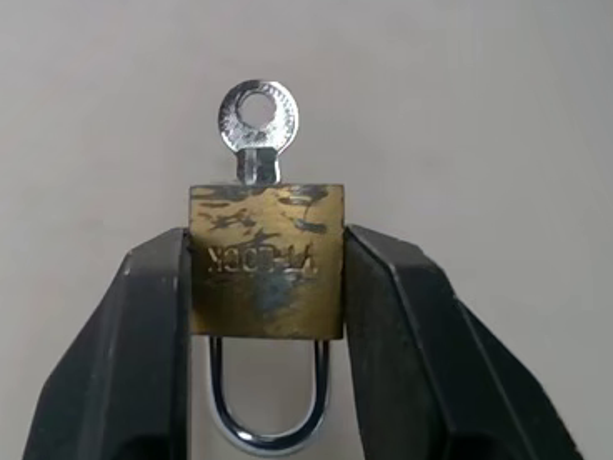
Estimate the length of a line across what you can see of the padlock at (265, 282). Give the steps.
Physical size ≈ 5.6 cm
Endpoints: (263, 454), (268, 82)
Size in pixels = √((268 − 263)² + (454 − 82)²) = 372 px
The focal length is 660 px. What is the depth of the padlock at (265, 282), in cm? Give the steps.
Depth = focal length × physical size / size in pixels = 660 × 5.6 / 372 = 9.9 cm
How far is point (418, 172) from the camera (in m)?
0.137
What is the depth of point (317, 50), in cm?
16.6
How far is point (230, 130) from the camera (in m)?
0.106
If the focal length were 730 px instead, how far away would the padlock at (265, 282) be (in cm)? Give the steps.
Depth = focal length × physical size / size in pixels = 730 × 5.6 / 372 = 11.0 cm
